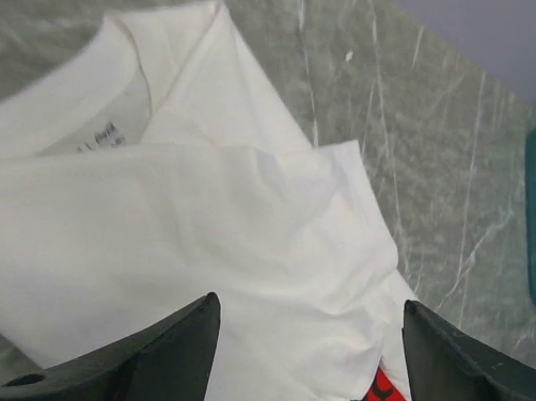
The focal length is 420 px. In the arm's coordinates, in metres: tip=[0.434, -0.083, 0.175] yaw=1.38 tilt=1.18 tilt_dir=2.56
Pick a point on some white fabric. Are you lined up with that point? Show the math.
White fabric: pixel (224, 205)
Going straight down, the gripper lands at: (149, 311)
Offset right in the image ≈ 0.047 m
Offset up in the image ≈ 0.078 m
Image right, in the arm's axes = (cos(yaw), sin(yaw)) = (cos(1.38), sin(1.38)) = (0.190, 0.982)
Image up, in the arm's axes = (-sin(yaw), cos(yaw)) = (-0.982, 0.190)
Move = offset right * image right + offset up * image up = 0.047 * (0.190, 0.982) + 0.078 * (-0.982, 0.190) = (-0.068, 0.061) m
Target = tip + move = (0.434, -0.083) + (-0.068, 0.061) = (0.366, -0.022) m
Distance to move = sqrt((-0.068)^2 + 0.061^2) = 0.091 m
Lined up (within 0.02 m)? 0.091 >= 0.02, so no
